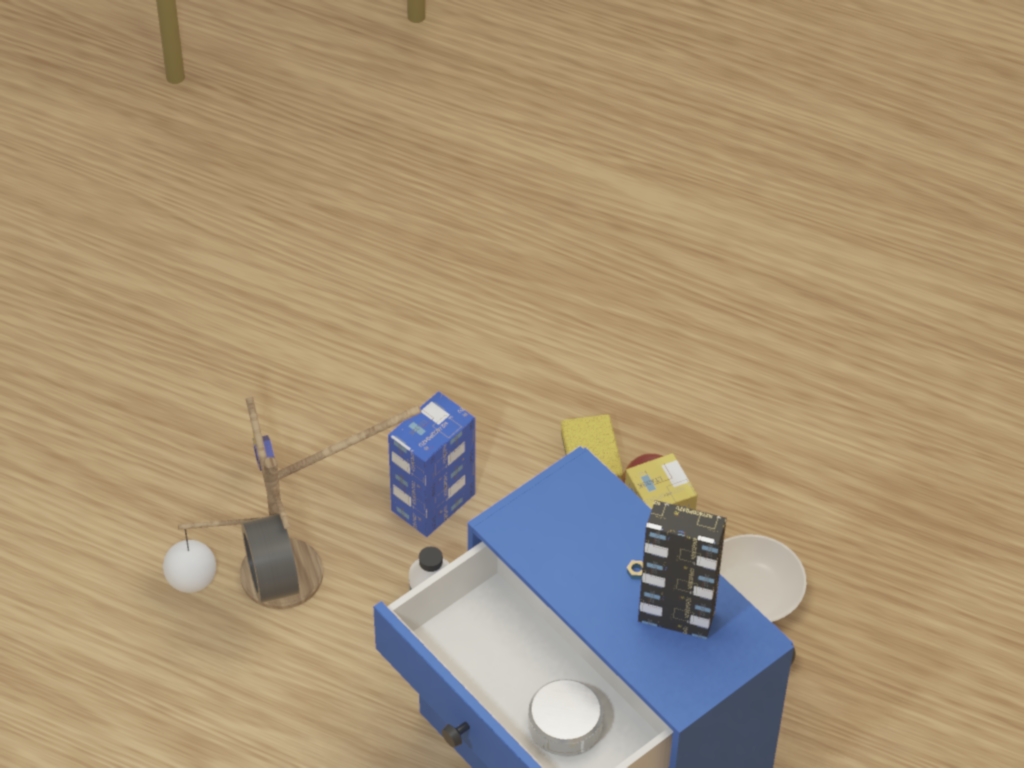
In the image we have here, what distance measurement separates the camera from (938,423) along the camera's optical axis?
3.64 m

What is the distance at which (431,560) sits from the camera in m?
3.34

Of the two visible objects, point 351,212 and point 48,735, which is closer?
point 48,735

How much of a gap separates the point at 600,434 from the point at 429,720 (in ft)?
1.60

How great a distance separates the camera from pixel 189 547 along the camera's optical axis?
11.102ft

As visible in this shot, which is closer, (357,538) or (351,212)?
(357,538)

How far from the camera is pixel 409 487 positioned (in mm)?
3461

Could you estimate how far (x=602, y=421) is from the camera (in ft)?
11.82

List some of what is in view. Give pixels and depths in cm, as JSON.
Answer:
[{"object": "box", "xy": [432, 464], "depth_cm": 340.7}]

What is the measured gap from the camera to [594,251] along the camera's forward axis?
12.542ft

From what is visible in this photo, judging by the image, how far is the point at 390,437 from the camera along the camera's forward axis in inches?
134.29

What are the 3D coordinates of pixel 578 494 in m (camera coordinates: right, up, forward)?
(0.078, -0.130, 3.166)

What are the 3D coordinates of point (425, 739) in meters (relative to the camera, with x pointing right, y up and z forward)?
(-0.107, -0.439, 3.332)

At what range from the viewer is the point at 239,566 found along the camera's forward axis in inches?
137.28

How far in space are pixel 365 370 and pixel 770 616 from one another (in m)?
0.67

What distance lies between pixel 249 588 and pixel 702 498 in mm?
607

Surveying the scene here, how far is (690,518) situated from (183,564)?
761 millimetres

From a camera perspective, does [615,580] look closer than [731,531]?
Yes
